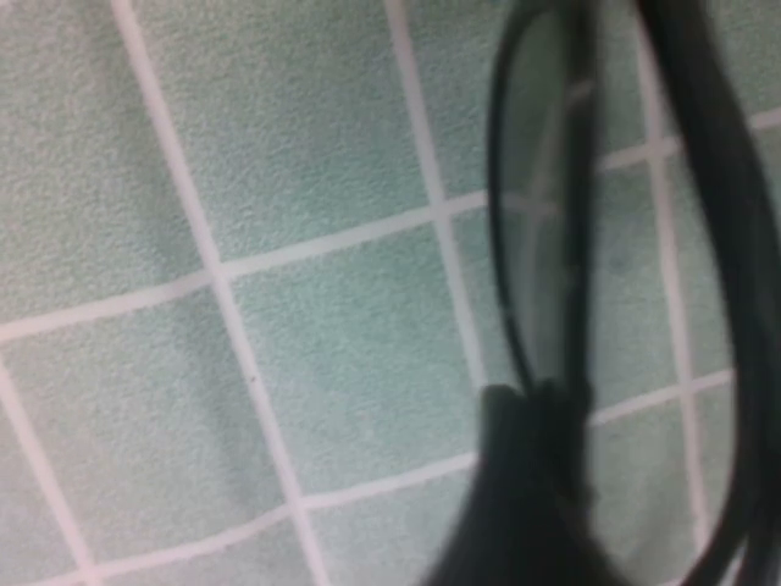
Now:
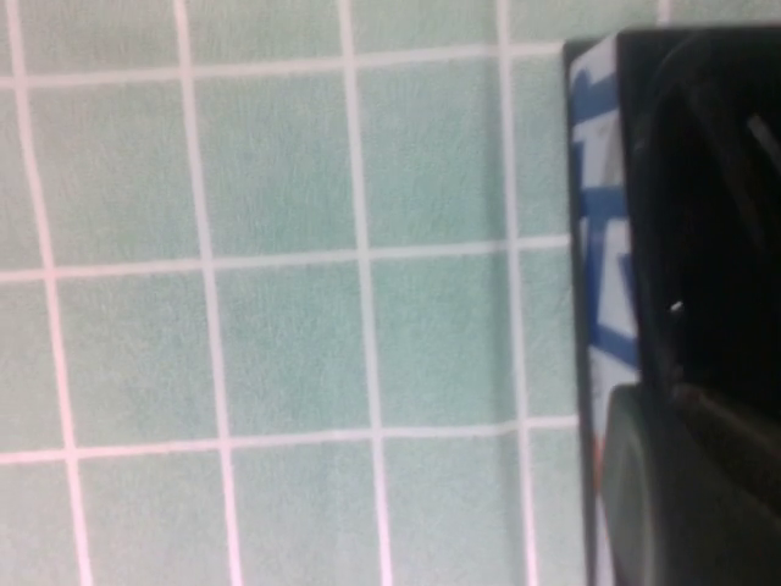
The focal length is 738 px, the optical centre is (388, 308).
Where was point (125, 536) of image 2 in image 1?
out of view
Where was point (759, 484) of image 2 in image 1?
on the gripper
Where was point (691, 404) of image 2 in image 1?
on the gripper
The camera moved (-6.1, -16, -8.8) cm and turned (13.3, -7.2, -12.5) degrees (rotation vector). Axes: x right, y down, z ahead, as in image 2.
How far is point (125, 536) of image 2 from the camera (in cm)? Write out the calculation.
In image 1: out of view, so can't triangulate
Estimated depth ≈ 20.7 cm
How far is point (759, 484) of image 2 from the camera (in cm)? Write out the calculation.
In image 1: it moves with the camera, so can't triangulate
Estimated depth ≈ 8.7 cm
